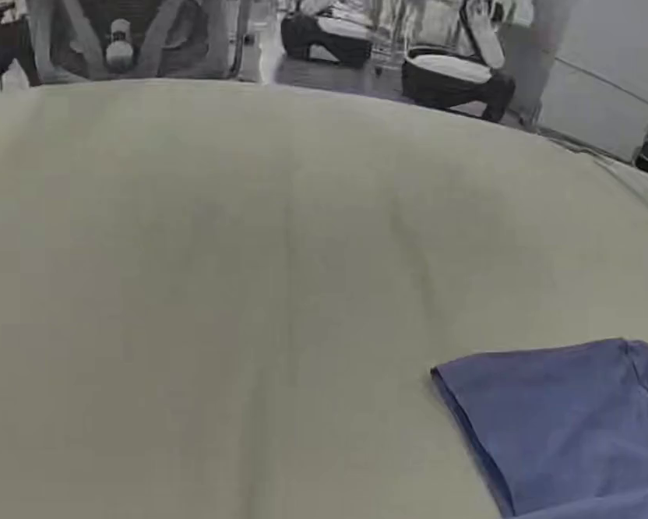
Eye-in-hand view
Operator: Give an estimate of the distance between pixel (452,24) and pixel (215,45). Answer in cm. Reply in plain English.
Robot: The straight-line distance between pixel (452,24) and pixel (215,45) is 257.6cm.
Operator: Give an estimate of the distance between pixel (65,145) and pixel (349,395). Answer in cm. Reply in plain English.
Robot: The straight-line distance between pixel (65,145) and pixel (349,395) is 47.0cm.
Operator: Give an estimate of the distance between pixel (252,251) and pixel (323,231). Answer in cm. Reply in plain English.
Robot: The straight-line distance between pixel (252,251) and pixel (323,231) is 7.4cm.
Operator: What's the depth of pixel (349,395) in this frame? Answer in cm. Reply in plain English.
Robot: From the viewpoint of this photo, pixel (349,395) is 25.8cm away.
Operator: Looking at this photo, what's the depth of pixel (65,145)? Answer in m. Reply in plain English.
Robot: From where the picture was taken, pixel (65,145) is about 0.489m away.
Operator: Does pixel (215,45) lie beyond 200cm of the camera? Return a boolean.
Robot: false
